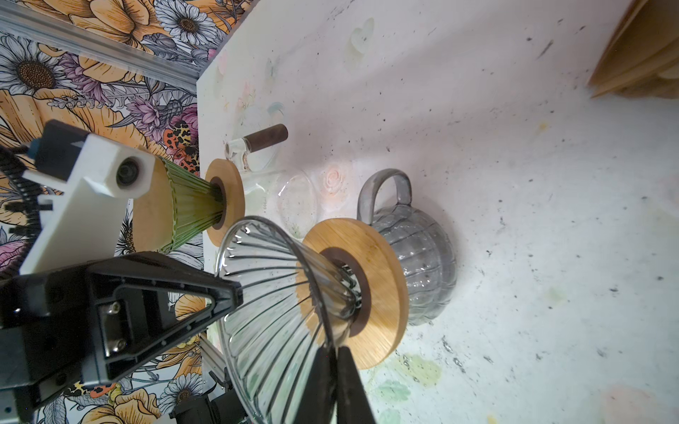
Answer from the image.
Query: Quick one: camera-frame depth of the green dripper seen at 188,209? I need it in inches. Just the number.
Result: 9
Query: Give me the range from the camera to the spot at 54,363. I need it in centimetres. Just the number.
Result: 12
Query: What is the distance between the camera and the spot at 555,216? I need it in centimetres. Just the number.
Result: 17
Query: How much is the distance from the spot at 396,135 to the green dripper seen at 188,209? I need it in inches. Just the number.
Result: 9
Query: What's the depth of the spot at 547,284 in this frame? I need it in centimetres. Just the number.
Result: 17
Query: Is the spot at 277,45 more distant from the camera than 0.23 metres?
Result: yes
